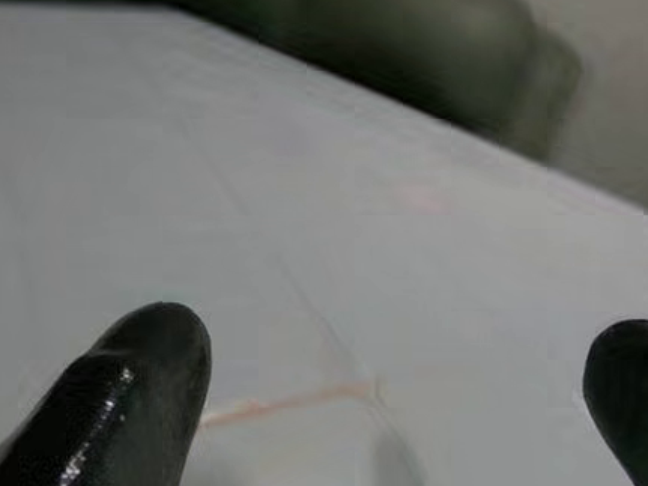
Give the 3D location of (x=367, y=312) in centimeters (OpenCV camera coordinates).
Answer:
(2.1, 3.3, 28.7)

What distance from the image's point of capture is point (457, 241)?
1.393 feet

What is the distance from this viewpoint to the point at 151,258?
0.853ft

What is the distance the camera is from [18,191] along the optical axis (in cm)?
26.8

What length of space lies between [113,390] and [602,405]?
0.241ft

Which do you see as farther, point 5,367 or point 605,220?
point 605,220

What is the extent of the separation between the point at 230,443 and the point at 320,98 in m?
0.540

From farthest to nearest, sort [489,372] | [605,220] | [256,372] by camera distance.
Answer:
1. [605,220]
2. [489,372]
3. [256,372]

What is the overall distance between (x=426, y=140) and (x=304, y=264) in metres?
0.425

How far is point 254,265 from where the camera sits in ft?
0.943

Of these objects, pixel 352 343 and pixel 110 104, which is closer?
pixel 352 343

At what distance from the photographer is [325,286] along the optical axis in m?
0.295

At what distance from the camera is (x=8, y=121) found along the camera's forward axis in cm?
32.5

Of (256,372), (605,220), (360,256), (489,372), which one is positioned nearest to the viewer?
(256,372)

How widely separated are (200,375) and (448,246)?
1.074ft

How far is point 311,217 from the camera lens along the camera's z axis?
365 millimetres

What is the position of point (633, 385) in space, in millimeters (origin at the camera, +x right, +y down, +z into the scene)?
(46, 21, 86)

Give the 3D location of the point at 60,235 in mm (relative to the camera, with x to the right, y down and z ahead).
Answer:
(-105, -3, 250)

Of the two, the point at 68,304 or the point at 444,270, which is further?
the point at 444,270

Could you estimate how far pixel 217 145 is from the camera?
16.15 inches

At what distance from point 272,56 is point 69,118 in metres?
0.447

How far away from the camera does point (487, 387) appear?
26.6cm

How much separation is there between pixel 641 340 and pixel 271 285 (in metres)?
0.204
